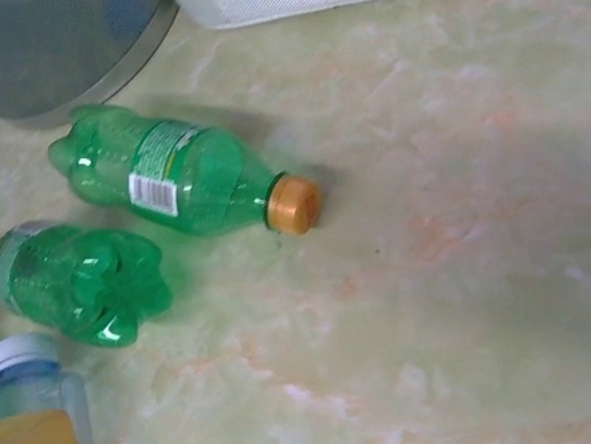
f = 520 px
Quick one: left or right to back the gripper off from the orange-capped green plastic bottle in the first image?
right
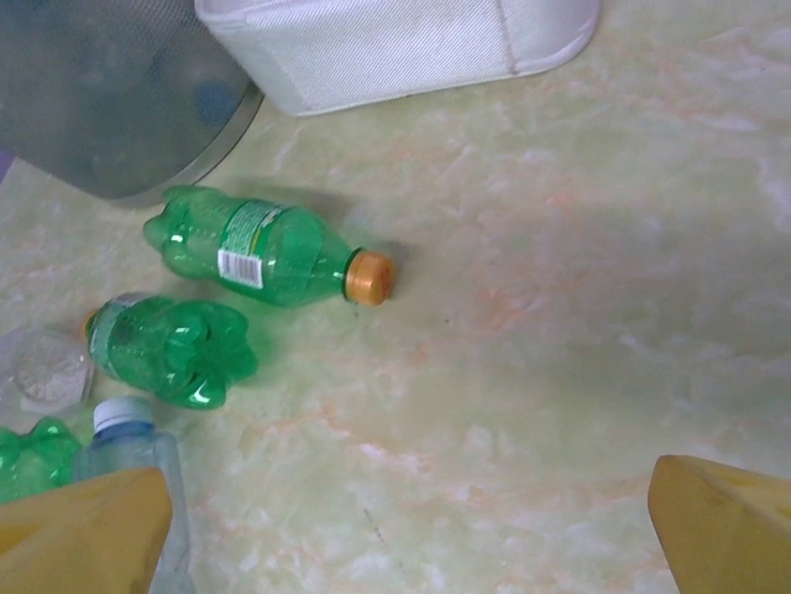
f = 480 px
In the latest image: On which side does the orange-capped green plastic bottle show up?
left
